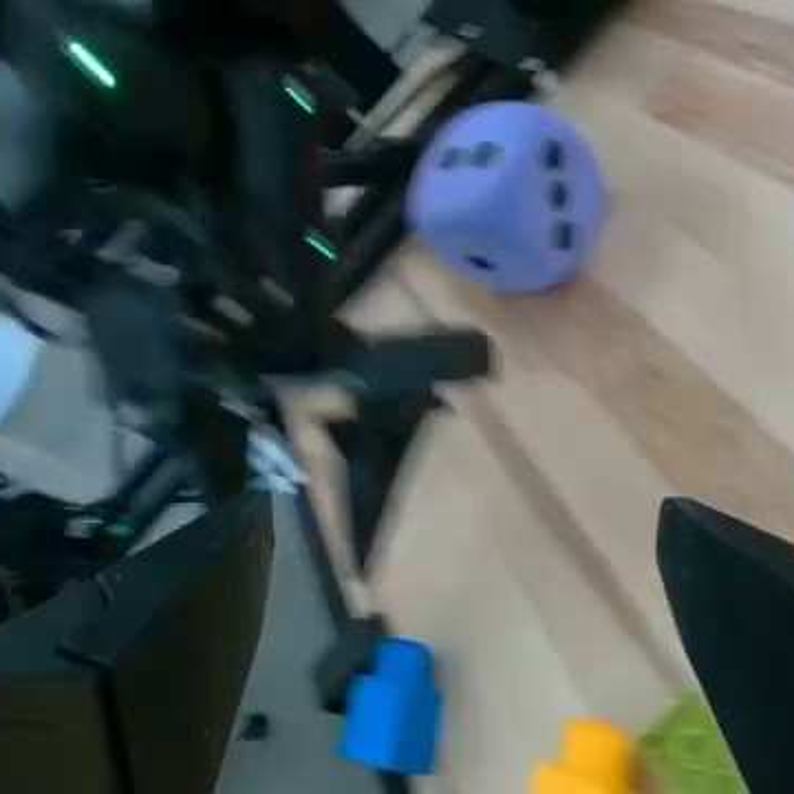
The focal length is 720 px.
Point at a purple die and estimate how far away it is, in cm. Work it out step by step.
Location: (510, 199)
Edges: (427, 152), (594, 236)
Apparent span = √((594 − 427)² + (236 − 152)²) = 187 px
Actual span ≈ 10.6 cm
Distance from the camera = focal length × actual span / apparent span = 720 × 10.6 / 187 = 40.8 cm
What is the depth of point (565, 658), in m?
0.320
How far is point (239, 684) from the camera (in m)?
0.093
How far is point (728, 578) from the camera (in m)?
0.087
